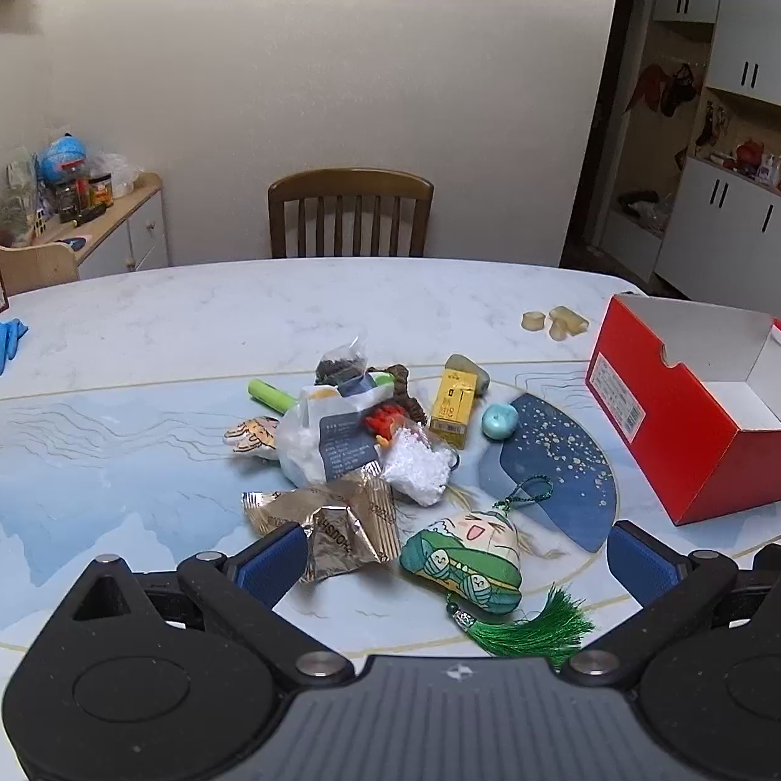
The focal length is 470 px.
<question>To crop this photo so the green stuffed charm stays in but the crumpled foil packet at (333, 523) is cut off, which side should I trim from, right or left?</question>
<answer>Left</answer>
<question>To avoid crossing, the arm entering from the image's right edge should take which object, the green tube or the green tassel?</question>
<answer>The green tassel</answer>
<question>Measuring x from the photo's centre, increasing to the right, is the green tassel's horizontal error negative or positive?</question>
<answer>Positive</answer>
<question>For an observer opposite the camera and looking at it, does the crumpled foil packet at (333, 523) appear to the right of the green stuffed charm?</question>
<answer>Yes</answer>
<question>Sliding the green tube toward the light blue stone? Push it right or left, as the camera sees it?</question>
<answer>Right</answer>
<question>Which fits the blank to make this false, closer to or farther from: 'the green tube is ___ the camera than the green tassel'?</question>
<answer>Closer to</answer>
